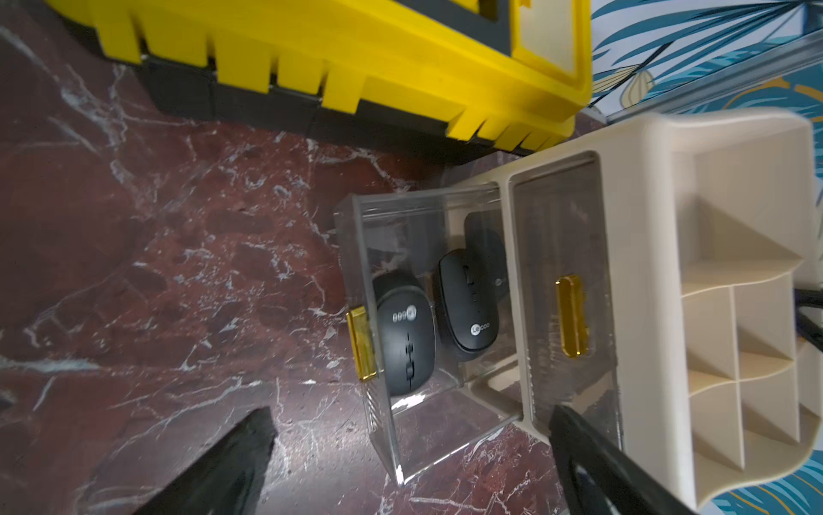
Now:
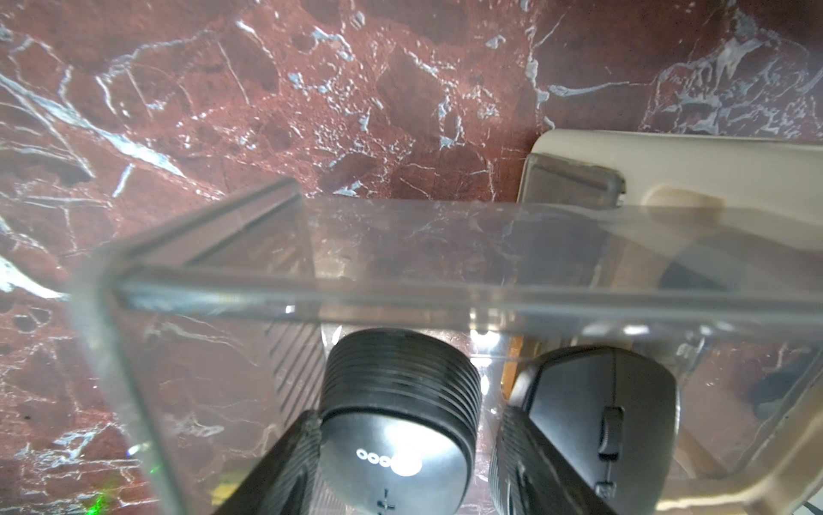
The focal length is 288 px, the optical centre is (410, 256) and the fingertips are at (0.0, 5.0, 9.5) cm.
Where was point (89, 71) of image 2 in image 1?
[19, 327]
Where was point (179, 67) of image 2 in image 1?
[93, 300]
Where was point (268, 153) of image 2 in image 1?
[167, 326]
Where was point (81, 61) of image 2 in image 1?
[12, 323]
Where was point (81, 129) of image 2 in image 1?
[8, 369]
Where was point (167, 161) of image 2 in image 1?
[86, 362]
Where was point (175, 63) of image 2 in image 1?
[90, 299]
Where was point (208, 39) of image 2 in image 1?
[114, 278]
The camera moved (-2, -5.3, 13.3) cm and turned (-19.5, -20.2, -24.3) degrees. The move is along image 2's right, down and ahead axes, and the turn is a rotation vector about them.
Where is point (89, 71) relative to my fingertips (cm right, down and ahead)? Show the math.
Same point in image 1: (19, 327)
Lens distortion: small
Without the rotation = (19, 327) rotated by (19.5, 20.2, 24.3) degrees = (228, 116)
Shift in x = 228 − 89 = 139 px
Pixels from centre = 228 − 410 = -182 px
Depth = (focal length × move right − pixels from centre × move ahead) / shift = (288 × (-2) − (-182) × 13.3) / 139 = (-576 − (-2420.6)) / 139 = 1844.6 / 139 = 13.3 cm
Right of the camera ≈ -14.9 cm
Down from the camera ≈ -8.1 cm
Offset = (right, down, depth) − fingertips = (-14.9, -8.1, 13.3) − (0.0, 5.0, 9.5) = (-14.9, -13.1, 3.8) cm
Between the fingers? no
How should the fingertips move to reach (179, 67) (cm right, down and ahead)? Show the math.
Same point in image 1: (93, 300)
Lens distortion: small
Without the rotation = (93, 300) rotated by (19.5, 20.2, 24.3) degrees = (271, 112)
Shift in x = 271 − 179 = 92 px
Pixels from centre = 271 − 410 = -139 px
Depth = (focal length × move right − pixels from centre × move ahead) / shift = (288 × (-2) − (-139) × 13.3) / 92 = (-576 − (-1848.7)) / 92 = 1272.7 / 92 = 13.8 cm
Right of the camera ≈ -11.1 cm
Down from the camera ≈ -8.5 cm
Offset = (right, down, depth) − fingertips = (-11.1, -8.5, 13.8) − (0.0, 5.0, 9.5) = (-11.1, -13.5, 4.3) cm
Between the fingers? no
